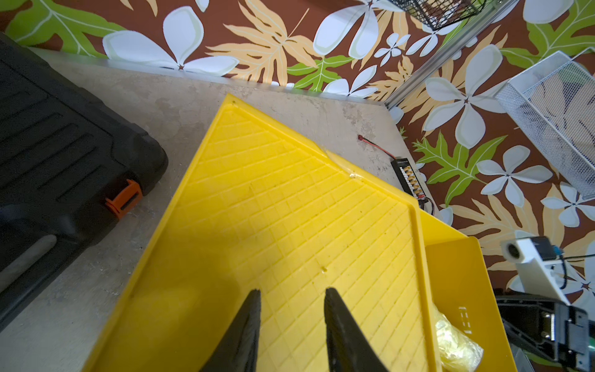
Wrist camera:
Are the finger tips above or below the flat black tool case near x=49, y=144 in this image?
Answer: The finger tips appear below the flat black tool case near x=49, y=144 in the image.
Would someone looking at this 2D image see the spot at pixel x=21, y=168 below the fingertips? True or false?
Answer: False.
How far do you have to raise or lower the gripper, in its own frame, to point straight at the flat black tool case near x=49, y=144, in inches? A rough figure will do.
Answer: It's 1in up.
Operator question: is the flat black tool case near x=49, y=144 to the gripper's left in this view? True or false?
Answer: True.
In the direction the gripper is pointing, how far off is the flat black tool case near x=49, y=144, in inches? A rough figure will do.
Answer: Close to 5in.
